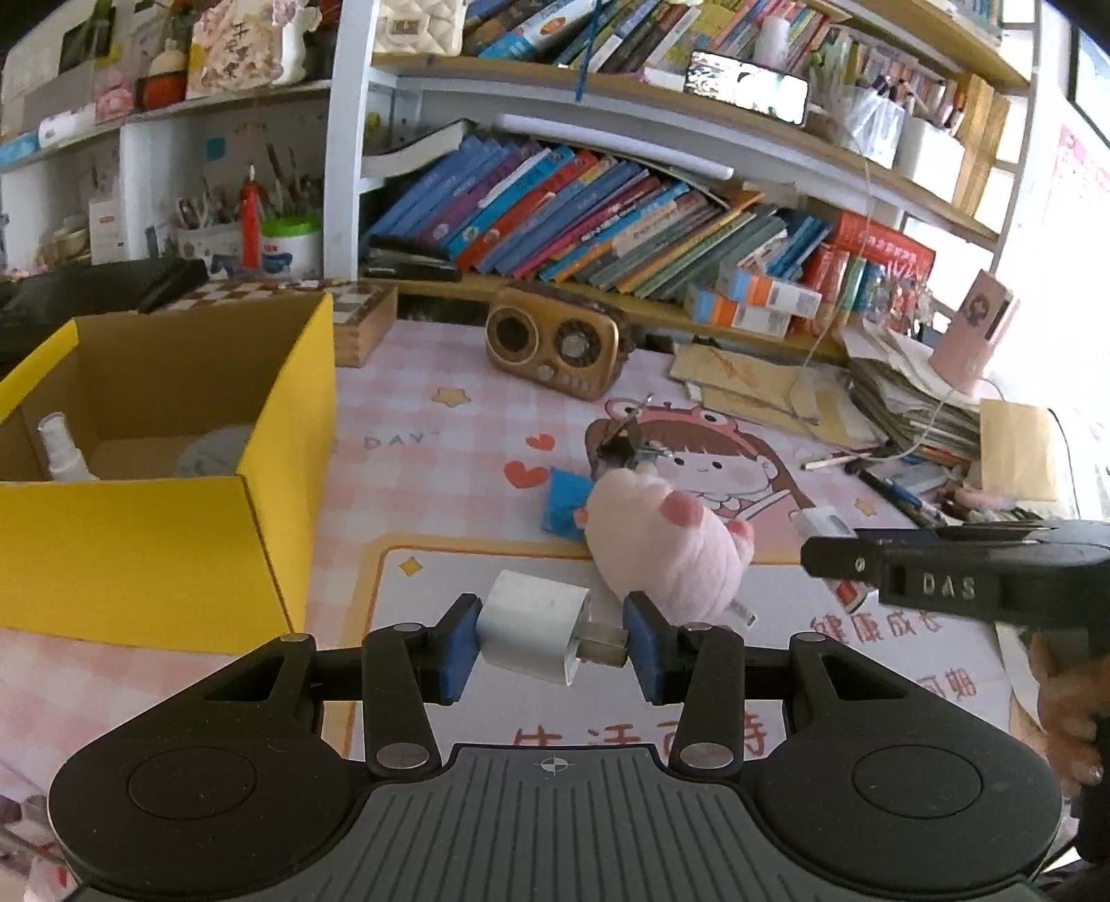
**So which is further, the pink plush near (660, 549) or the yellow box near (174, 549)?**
the pink plush

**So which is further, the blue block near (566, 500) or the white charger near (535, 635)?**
the blue block

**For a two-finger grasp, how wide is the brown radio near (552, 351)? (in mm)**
88 mm

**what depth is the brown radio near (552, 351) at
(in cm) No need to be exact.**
47 cm

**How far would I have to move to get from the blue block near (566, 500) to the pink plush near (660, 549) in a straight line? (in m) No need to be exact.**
0.10 m

